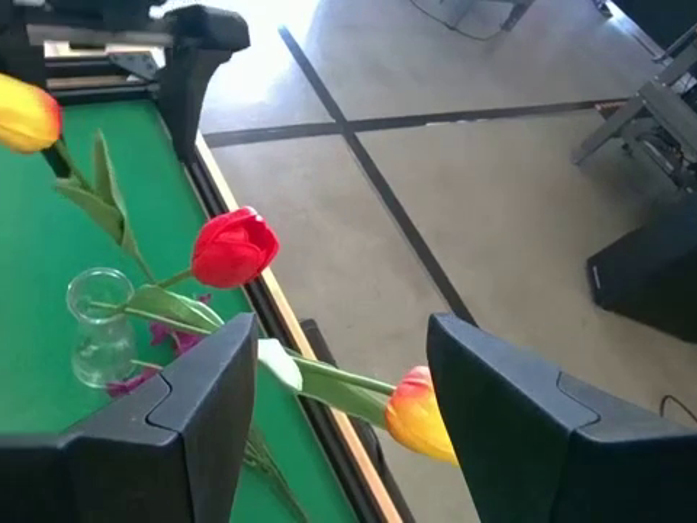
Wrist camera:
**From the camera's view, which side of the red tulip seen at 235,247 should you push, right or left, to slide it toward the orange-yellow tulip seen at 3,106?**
Right.

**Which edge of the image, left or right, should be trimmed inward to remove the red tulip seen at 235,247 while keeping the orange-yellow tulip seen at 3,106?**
Right.

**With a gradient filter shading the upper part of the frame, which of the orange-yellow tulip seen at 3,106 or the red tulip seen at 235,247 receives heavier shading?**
The orange-yellow tulip.

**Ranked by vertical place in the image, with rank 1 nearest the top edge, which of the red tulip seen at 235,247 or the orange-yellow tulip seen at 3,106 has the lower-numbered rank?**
The orange-yellow tulip.

